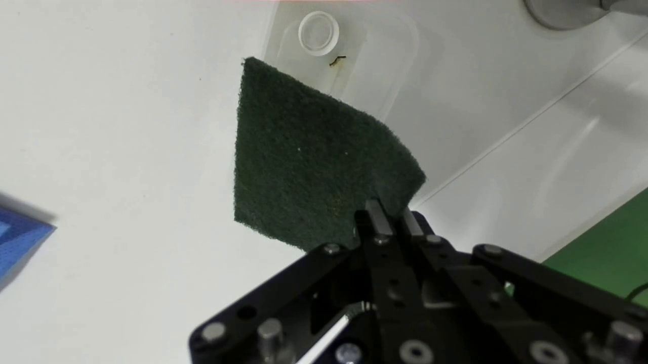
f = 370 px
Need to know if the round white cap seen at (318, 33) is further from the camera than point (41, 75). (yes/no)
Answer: Yes.
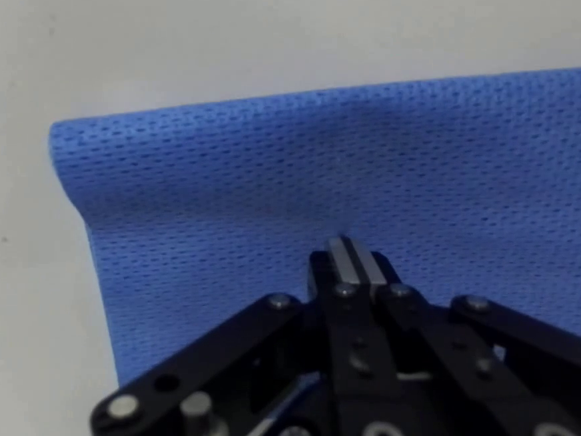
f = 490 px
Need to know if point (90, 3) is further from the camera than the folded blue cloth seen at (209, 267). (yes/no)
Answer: No.
